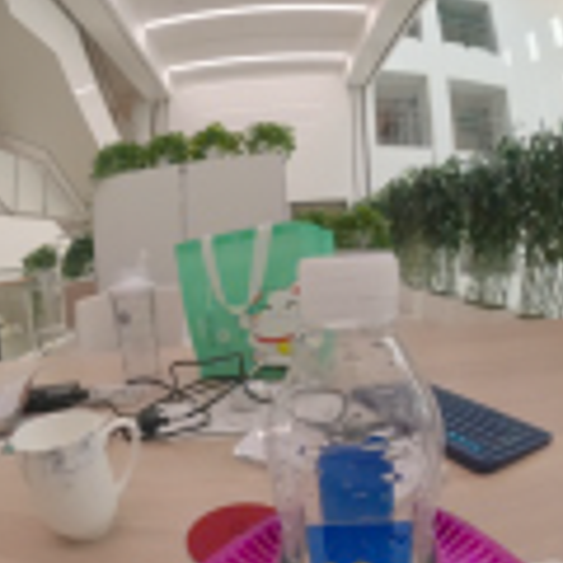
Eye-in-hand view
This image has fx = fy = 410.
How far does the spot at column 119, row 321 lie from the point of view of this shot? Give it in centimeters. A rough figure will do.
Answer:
Around 69cm.
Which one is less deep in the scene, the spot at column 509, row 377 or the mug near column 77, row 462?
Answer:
The mug near column 77, row 462.
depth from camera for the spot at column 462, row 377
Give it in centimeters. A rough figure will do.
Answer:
Around 62cm.
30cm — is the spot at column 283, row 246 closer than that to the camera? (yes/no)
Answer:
No.
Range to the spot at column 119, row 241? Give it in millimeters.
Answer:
Around 3058mm.
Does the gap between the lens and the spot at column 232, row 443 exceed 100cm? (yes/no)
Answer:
No.
